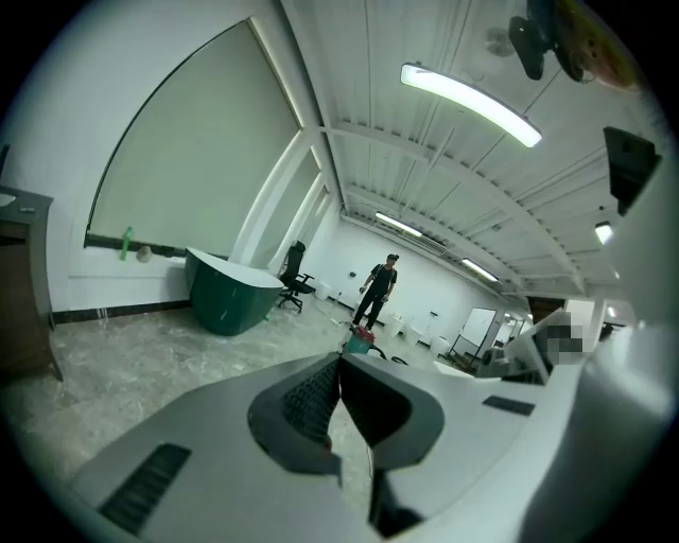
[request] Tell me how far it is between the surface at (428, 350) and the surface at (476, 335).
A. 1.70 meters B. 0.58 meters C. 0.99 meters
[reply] A
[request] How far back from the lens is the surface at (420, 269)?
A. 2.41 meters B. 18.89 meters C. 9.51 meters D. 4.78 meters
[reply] D
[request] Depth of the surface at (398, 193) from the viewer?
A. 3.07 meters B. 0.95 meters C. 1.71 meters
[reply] A
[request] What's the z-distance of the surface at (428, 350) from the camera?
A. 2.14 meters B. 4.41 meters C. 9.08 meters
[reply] B
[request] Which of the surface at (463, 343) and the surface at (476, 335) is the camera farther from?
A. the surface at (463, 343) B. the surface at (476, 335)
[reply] A
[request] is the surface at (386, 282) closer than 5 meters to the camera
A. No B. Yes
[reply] B
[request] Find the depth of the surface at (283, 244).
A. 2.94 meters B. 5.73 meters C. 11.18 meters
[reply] A
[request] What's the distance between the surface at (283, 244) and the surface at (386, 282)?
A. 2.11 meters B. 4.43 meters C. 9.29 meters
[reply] A
